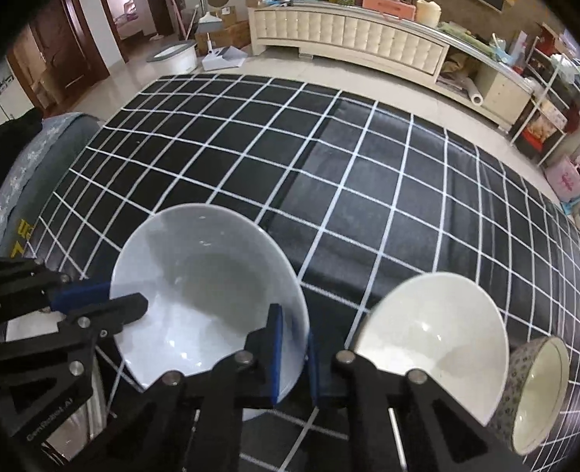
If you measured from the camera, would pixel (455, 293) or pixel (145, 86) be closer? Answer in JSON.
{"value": "pixel (455, 293)"}

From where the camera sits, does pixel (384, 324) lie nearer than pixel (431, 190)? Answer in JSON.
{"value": true}

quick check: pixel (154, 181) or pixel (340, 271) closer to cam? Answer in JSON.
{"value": "pixel (340, 271)"}

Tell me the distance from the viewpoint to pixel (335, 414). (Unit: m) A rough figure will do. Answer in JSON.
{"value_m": 0.13}

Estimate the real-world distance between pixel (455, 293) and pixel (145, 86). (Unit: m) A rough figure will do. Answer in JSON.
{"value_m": 0.54}

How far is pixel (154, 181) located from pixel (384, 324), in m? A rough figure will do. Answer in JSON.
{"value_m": 0.24}

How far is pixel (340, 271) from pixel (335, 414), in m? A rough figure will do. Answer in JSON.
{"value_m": 0.11}

